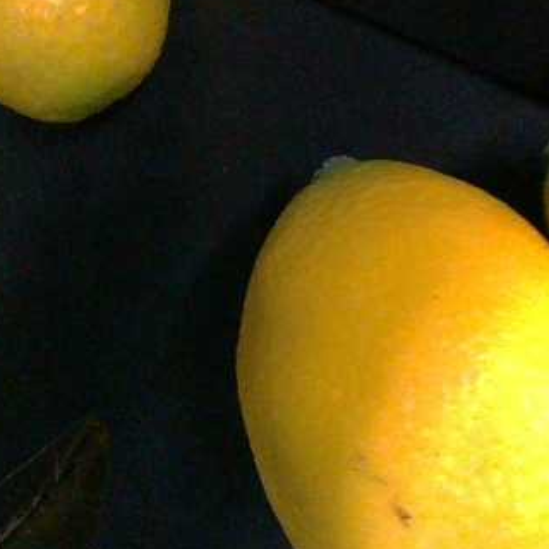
In the left-right direction, how far is the lemon seen at 445,422 from the fingers?
Right 6 millimeters.

